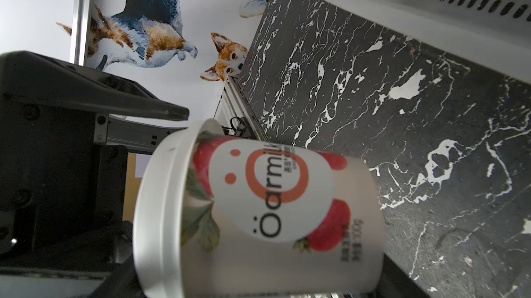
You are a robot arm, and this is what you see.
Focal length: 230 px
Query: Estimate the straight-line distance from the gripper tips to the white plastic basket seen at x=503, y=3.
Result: Close to 278 mm.
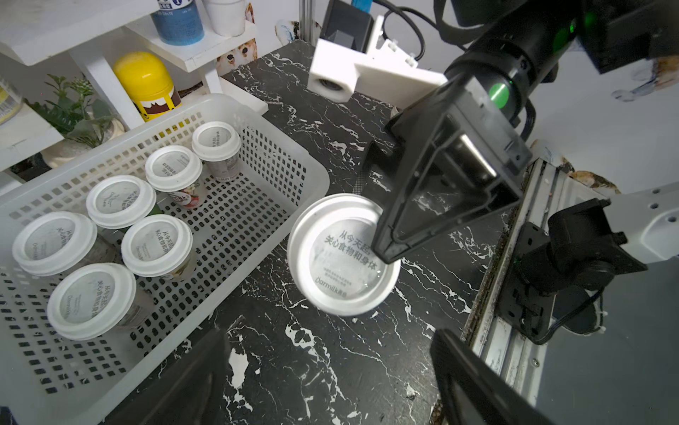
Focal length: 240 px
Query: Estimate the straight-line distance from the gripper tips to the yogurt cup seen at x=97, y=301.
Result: Close to 289 mm.
